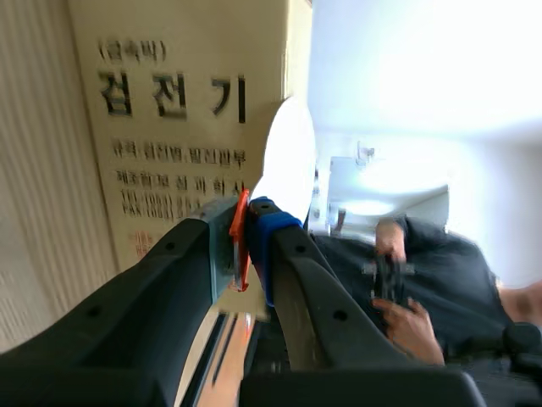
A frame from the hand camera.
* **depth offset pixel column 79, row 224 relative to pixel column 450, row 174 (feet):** -7.9
